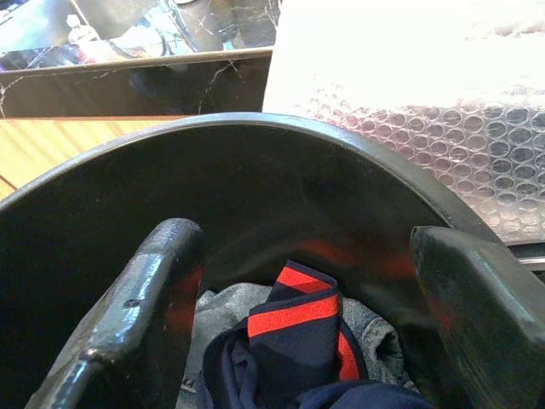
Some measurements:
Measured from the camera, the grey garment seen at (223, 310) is 271 mm away.
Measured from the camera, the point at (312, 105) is 188 mm away.
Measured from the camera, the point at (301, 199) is 198 mm away.
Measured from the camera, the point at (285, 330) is 210 mm away.
